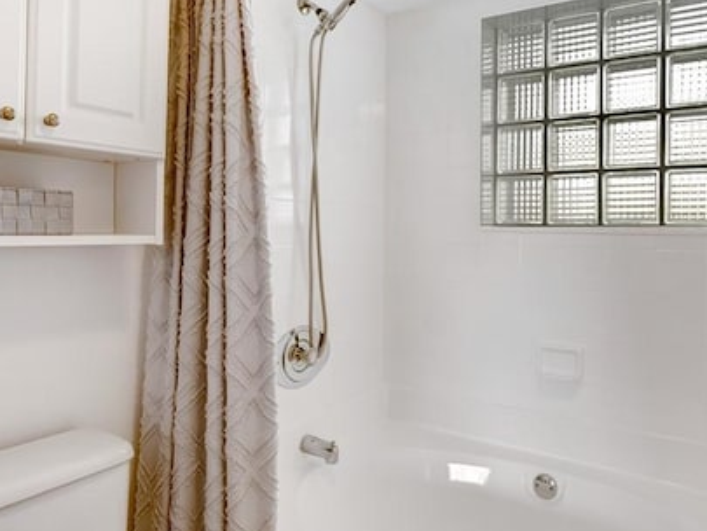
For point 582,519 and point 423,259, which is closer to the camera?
point 582,519

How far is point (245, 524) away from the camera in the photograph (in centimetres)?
139

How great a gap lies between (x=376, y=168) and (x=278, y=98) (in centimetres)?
60

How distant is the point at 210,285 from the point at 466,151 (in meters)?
1.22

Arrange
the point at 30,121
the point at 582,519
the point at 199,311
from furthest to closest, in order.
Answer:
the point at 582,519
the point at 199,311
the point at 30,121

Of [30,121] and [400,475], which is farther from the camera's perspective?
[400,475]

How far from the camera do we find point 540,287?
2020 mm

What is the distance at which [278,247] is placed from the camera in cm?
185

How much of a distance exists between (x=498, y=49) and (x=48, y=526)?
2.04m

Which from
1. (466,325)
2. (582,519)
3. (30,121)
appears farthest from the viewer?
(466,325)

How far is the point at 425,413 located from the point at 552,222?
2.99 feet

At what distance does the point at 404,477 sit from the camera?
6.93 feet

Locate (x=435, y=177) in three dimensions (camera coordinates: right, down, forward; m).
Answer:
(0.34, -0.36, 2.23)

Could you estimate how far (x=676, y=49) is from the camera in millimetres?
1788

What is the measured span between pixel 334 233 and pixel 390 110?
2.03 ft

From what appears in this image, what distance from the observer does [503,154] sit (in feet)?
7.00

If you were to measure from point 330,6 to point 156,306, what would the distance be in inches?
50.7

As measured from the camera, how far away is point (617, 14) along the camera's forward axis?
6.20 feet

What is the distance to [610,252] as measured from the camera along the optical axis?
1.88 m

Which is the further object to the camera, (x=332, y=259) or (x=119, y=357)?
(x=332, y=259)

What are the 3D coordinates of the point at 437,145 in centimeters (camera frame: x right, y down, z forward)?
(34, -49, 222)

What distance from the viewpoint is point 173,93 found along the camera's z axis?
148 centimetres

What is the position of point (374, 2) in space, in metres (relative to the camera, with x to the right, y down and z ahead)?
(0.09, -1.06, 2.19)
